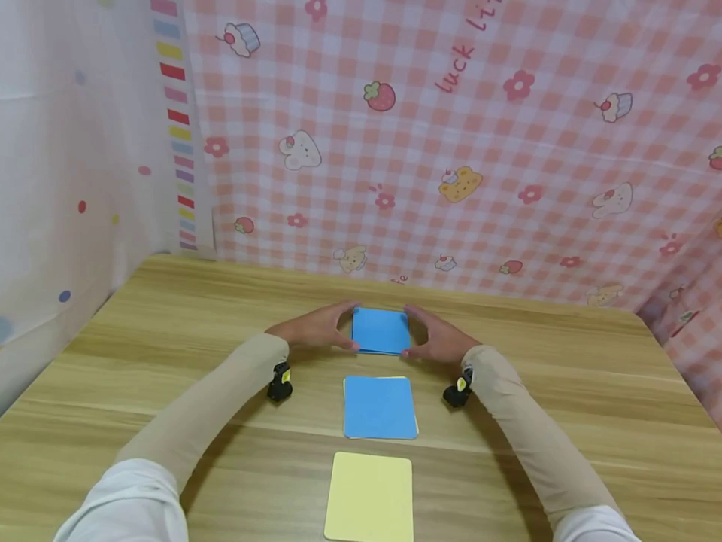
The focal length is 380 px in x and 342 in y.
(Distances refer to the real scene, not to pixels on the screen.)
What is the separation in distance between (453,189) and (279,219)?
0.308 m

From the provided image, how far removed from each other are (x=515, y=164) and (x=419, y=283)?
0.305 meters

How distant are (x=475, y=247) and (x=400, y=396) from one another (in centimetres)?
32.5

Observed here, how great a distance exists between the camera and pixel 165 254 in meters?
0.767

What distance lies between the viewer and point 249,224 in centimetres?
69.9

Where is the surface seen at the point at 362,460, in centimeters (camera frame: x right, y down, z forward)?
(0.2, 26.7, 47.7)

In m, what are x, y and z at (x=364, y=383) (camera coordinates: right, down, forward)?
(0.005, 0.189, 0.567)

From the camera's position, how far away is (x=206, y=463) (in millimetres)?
462

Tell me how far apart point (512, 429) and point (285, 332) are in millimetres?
324

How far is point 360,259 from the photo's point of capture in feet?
2.427

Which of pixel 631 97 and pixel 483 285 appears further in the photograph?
pixel 483 285

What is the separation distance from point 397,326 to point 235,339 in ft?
0.897

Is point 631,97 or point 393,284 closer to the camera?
point 631,97

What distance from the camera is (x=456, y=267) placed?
28.50 inches

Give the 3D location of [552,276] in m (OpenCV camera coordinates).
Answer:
(0.370, 0.012, 0.716)

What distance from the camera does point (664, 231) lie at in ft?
2.037

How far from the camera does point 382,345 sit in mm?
649

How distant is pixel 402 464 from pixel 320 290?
0.371m

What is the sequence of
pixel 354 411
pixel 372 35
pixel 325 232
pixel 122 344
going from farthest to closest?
pixel 325 232, pixel 122 344, pixel 354 411, pixel 372 35

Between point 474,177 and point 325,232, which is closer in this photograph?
point 474,177

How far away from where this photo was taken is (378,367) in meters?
0.594

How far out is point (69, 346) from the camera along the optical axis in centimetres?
57.7

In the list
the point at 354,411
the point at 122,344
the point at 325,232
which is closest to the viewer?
the point at 354,411
